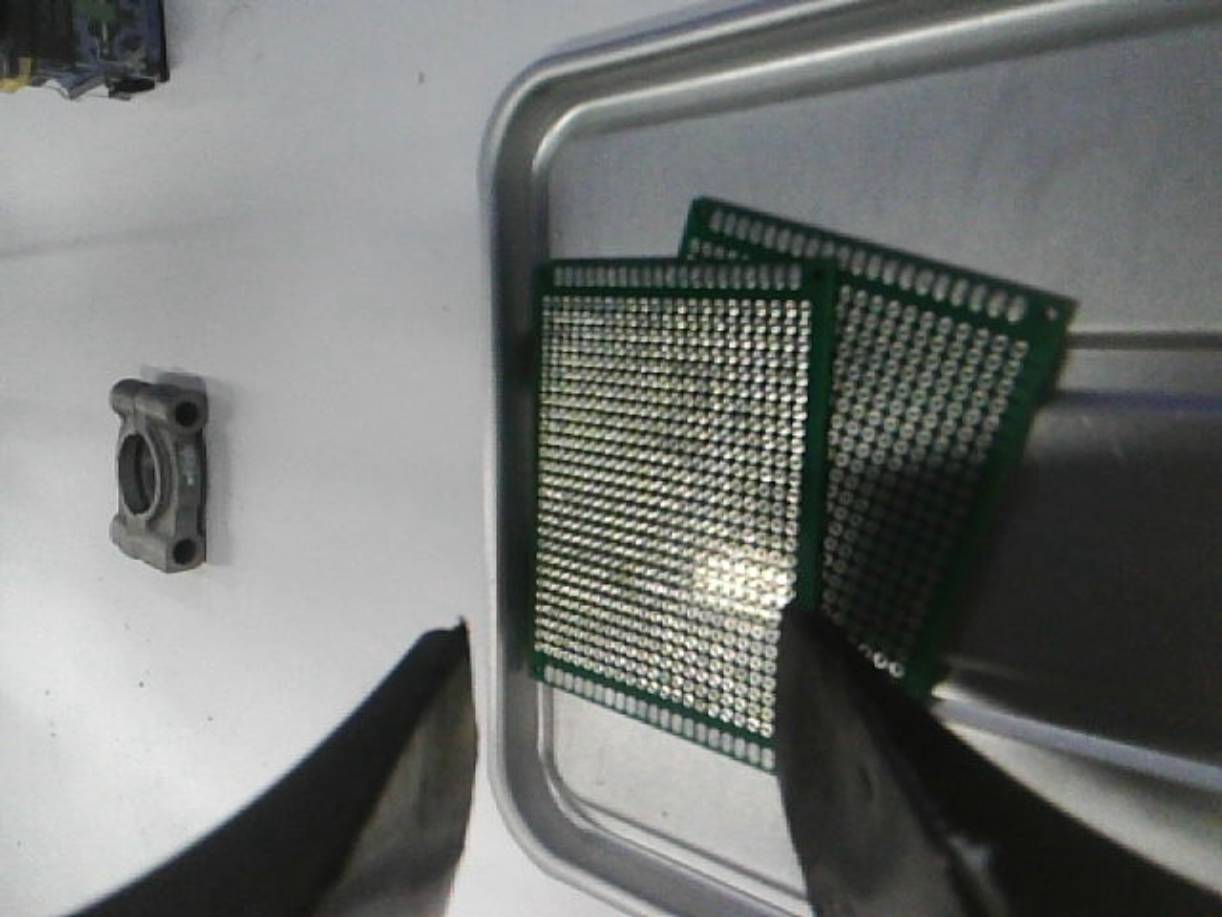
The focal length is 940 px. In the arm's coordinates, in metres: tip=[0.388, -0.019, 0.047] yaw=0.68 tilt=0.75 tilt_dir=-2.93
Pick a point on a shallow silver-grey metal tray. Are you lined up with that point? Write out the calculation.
Shallow silver-grey metal tray: at (1033, 144)
Spot straight below the gripper: (793, 627)
Gap right in the picture ≈ 0.036 m
Gap up in the picture ≈ 0.067 m
Picture right, in the arm's axes = (cos(yaw), sin(yaw)) = (cos(0.68), sin(0.68)) = (0.778, 0.629)
Picture up, in the arm's axes = (-sin(yaw), cos(yaw)) = (-0.629, 0.778)
Move = gap right · picture right + gap up · picture up = 0.036 · (0.778, 0.629) + 0.067 · (-0.629, 0.778) = (-0.014, 0.075) m
New position = tip + move = (0.388, -0.019) + (-0.014, 0.075) = (0.374, 0.056) m
Length of the move = √((-0.014)² + 0.075²) = 0.076 m
Lined up (within 0.02 m)? 0.076 ≥ 0.02, so no
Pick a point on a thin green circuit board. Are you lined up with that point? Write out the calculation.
Thin green circuit board: at (684, 373)
Spot straight below the gripper: (793, 627)
Gap right in the picture ≈ -0.018 m
Gap up in the picture ≈ 0.039 m
Picture right, in the arm's axes = (cos(yaw), sin(yaw)) = (cos(0.68), sin(0.68)) = (0.778, 0.629)
Picture up, in the arm's axes = (-sin(yaw), cos(yaw)) = (-0.629, 0.778)
Move = gap right · picture right + gap up · picture up = -0.018 · (0.778, 0.629) + 0.039 · (-0.629, 0.778) = (-0.039, 0.019) m
New position = tip + move = (0.388, -0.019) + (-0.039, 0.019) = (0.349, 0.000) m
Length of the move = √((-0.039)² + 0.019²) = 0.043 m
Lined up (within 0.02 m)? 0.043 ≥ 0.02, so no
